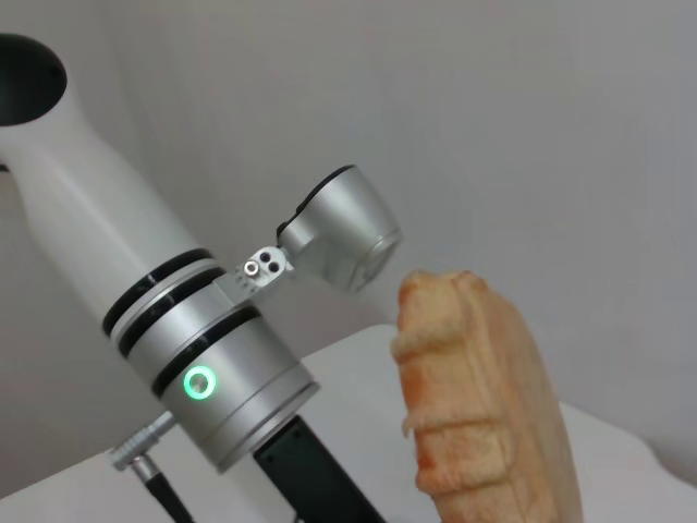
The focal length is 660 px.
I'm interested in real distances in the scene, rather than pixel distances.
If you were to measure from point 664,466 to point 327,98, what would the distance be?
493 mm

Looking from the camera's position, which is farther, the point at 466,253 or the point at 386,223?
the point at 466,253

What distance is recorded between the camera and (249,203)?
99.5 cm

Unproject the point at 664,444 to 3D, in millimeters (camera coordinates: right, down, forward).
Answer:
(243, 143, 525)

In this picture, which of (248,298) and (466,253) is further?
(466,253)

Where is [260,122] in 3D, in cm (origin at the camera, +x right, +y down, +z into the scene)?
(-12.7, -18.8, 88.1)

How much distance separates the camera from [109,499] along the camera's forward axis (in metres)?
0.604

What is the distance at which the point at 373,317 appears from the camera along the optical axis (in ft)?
2.756

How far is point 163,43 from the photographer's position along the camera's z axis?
3.385ft

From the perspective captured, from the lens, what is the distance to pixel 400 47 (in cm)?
62.2

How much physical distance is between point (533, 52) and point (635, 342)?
241 mm

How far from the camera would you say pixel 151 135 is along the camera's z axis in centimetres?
120.0

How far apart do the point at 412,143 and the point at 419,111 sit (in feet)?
0.119

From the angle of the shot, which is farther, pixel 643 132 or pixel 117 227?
pixel 643 132

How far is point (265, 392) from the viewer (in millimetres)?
269

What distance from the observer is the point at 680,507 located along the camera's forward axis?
0.444 metres
